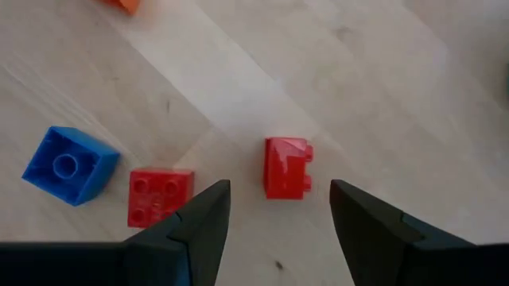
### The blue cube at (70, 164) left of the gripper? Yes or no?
yes

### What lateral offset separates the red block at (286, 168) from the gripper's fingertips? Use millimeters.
right 5 mm

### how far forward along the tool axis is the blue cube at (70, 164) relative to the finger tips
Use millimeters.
29 mm

